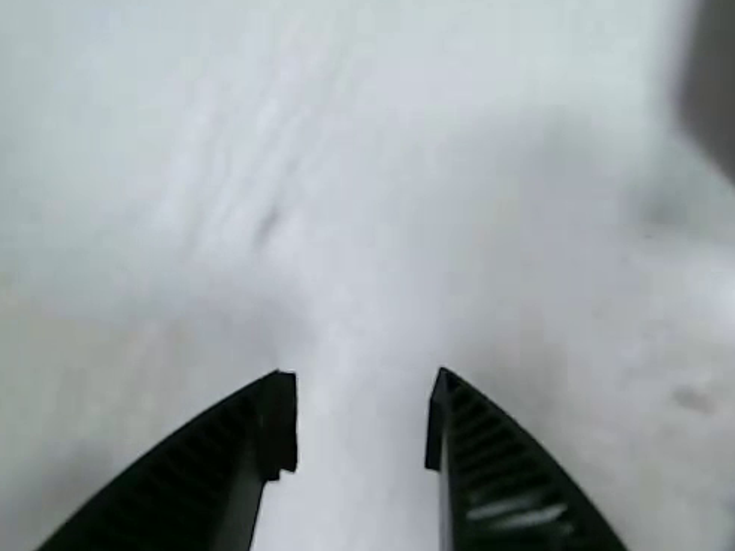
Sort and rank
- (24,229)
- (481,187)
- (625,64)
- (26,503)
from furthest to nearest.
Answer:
(625,64) > (481,187) > (24,229) > (26,503)

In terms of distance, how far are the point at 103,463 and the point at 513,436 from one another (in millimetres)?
98

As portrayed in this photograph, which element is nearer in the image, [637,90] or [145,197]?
[145,197]

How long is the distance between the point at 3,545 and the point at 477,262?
0.136 m

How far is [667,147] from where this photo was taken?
0.696 feet

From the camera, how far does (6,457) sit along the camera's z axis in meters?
0.153

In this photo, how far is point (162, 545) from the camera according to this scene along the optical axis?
85 millimetres

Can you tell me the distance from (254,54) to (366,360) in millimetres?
100

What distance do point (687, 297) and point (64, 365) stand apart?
167 millimetres

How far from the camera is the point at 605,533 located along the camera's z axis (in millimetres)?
89

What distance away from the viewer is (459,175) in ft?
0.652

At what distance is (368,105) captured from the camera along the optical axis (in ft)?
0.668

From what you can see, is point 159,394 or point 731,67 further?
point 731,67

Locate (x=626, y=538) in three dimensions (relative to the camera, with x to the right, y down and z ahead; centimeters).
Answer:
(6.3, 6.4, 16.7)

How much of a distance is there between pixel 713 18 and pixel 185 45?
173 millimetres

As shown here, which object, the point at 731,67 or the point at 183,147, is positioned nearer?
the point at 183,147

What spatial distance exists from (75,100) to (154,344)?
0.077 metres

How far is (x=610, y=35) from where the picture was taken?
22.6 cm

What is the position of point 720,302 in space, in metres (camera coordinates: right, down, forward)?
(0.098, 0.008, 0.194)

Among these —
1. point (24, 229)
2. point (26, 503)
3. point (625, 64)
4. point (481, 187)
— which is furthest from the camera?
point (625, 64)

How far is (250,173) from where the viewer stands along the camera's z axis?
0.622ft

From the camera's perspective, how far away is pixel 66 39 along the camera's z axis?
0.198m

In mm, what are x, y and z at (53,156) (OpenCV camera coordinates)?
(-87, -33, 184)
